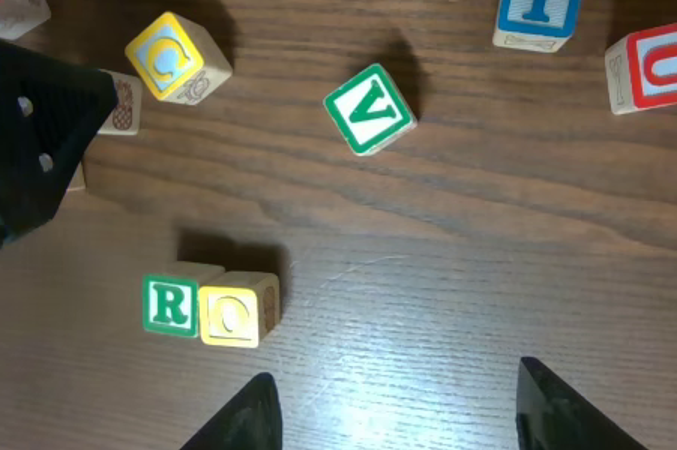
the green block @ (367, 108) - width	3.0 centimeters
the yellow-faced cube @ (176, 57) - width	3.8 centimeters
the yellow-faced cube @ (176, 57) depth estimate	22.1 centimeters
